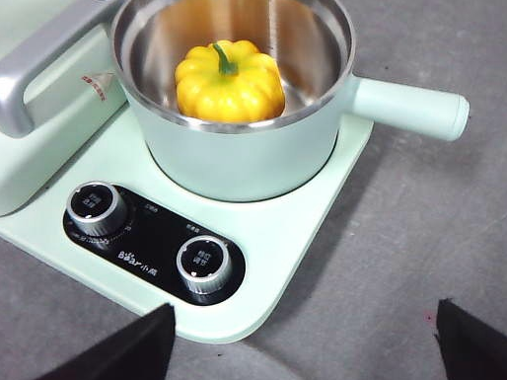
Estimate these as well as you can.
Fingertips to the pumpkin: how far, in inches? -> 9.2 inches
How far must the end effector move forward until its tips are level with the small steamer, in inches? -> 6.4 inches
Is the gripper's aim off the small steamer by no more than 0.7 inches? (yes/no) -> no
